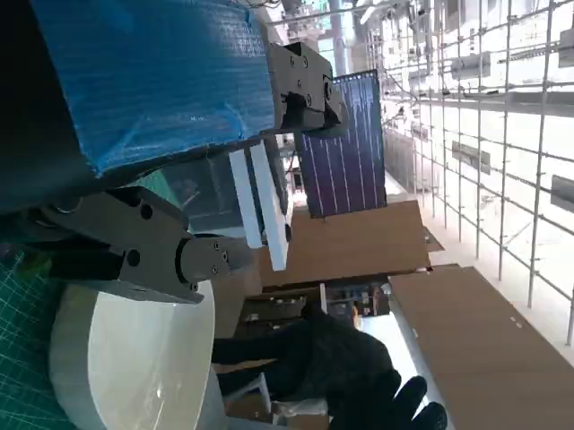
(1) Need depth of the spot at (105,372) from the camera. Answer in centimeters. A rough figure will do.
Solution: approximately 31 cm
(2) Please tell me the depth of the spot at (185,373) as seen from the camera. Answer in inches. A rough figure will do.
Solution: approximately 17 in
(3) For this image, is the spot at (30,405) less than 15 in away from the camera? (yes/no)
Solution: yes
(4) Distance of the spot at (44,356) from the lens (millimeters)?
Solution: approximately 256 mm
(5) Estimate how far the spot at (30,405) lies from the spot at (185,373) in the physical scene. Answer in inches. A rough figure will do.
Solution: approximately 8 in
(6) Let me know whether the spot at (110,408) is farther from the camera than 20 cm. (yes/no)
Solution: yes
